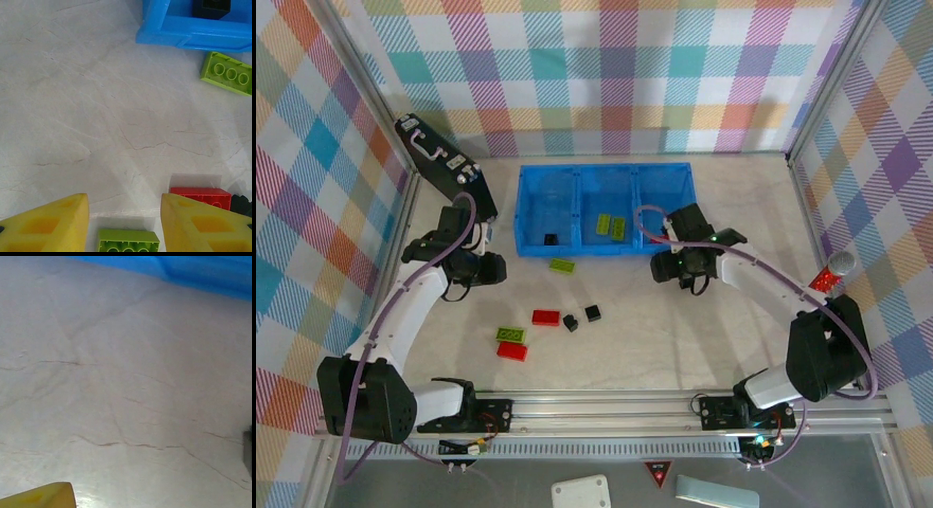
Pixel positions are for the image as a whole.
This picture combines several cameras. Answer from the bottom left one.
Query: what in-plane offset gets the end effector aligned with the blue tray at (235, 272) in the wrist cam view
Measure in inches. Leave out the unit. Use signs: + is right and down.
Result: [1.1, -2.2]
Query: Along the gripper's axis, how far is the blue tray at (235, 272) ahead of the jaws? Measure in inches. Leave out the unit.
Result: 2.8
